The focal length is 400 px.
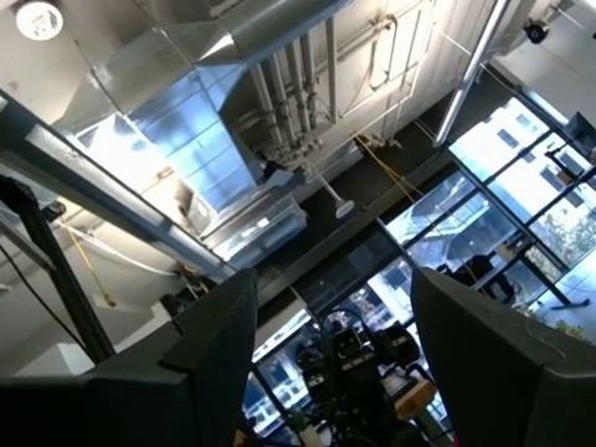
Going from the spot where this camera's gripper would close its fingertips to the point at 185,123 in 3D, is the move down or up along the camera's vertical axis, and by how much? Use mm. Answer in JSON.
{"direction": "up", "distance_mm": 639}

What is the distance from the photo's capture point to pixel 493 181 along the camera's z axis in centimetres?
458.2

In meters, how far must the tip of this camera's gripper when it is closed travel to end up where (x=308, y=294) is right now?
4.566

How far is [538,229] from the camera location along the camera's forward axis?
166.87 inches

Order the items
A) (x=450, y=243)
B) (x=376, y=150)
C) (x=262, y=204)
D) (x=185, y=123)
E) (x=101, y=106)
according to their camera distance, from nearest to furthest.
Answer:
(x=101, y=106) < (x=185, y=123) < (x=262, y=204) < (x=450, y=243) < (x=376, y=150)

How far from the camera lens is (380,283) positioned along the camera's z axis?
4.479 metres

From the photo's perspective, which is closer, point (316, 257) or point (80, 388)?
point (80, 388)

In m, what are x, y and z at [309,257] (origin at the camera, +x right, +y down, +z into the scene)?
(0.139, 0.398, 4.725)

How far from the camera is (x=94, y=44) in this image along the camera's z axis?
2.299 meters

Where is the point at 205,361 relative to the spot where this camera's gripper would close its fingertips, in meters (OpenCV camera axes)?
(-0.028, 0.004, -0.042)

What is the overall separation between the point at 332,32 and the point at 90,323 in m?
2.934

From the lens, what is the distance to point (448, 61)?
4432 mm

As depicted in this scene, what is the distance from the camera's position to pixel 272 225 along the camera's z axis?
4382mm

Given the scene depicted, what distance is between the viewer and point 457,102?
466.0cm

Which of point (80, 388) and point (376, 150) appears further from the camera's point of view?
point (376, 150)

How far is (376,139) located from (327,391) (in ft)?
14.866

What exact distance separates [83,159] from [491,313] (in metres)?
2.281

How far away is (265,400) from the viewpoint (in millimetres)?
3352

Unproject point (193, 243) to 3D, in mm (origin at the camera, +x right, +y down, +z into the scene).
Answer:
(-829, 162, 3224)

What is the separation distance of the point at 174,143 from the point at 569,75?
4.364 m

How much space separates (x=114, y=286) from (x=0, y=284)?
911 mm

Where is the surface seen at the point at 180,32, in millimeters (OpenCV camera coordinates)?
(-679, -1105, 2348)

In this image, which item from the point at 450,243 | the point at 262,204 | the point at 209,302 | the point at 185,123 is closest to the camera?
the point at 209,302

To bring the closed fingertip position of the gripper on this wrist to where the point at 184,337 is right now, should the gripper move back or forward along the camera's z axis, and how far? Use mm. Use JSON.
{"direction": "back", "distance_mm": 39}

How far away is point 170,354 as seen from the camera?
64 millimetres

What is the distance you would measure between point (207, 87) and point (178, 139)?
0.398 meters

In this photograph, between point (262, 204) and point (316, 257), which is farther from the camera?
point (316, 257)
